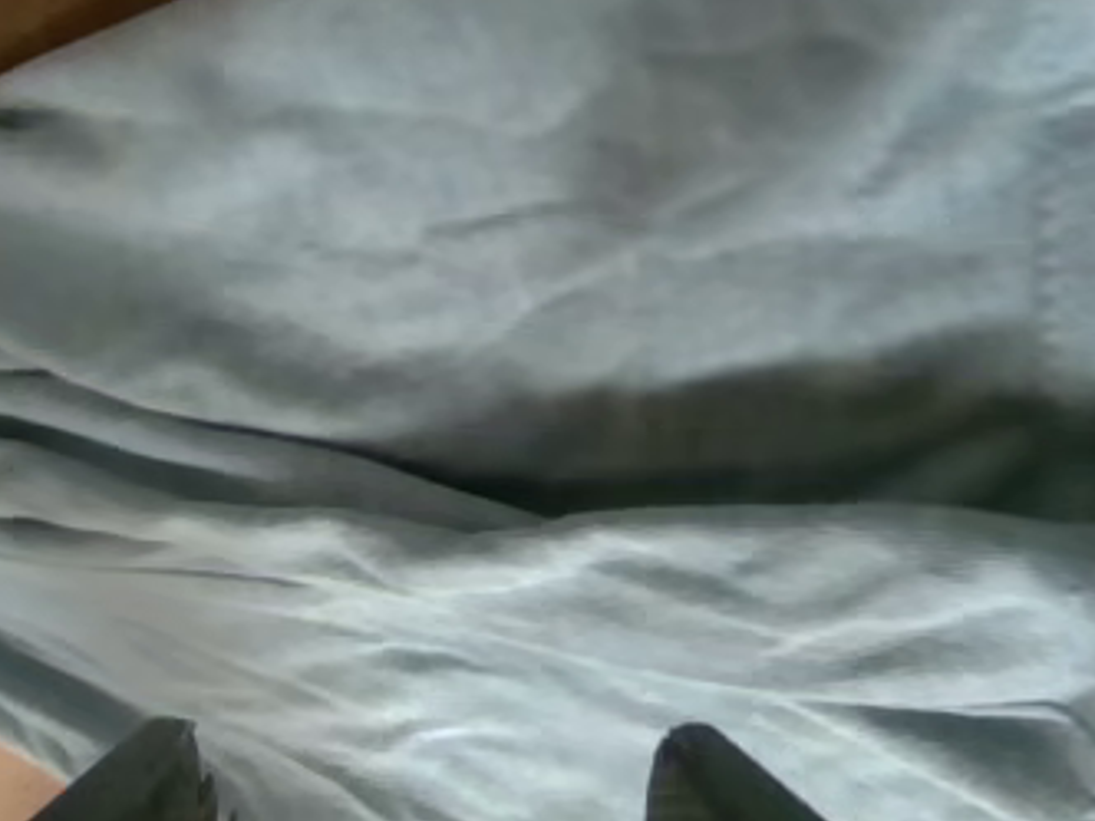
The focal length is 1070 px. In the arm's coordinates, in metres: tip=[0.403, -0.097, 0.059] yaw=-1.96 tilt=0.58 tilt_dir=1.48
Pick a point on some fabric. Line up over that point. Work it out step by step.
Fabric: at (651, 308)
Where the gripper would land: (700, 407)
Offset right in the picture ~ -0.008 m
Offset up in the picture ~ 0.012 m
Picture right, in the arm's axes = (cos(yaw), sin(yaw)) = (cos(-1.96), sin(-1.96)) = (-0.379, -0.925)
Picture up, in the arm's axes = (-sin(yaw), cos(yaw)) = (0.925, -0.379)
Move = offset right * picture right + offset up * picture up = -0.008 * (-0.379, -0.925) + 0.012 * (0.925, -0.379) = (0.014, 0.003) m
Goal = tip + move = (0.403, -0.097) + (0.014, 0.003) = (0.417, -0.094) m
Distance to move = sqrt(0.014**2 + 0.003**2) = 0.014 m
Lined up before moving (within 0.02 m)? 0.014 < 0.02, so yes
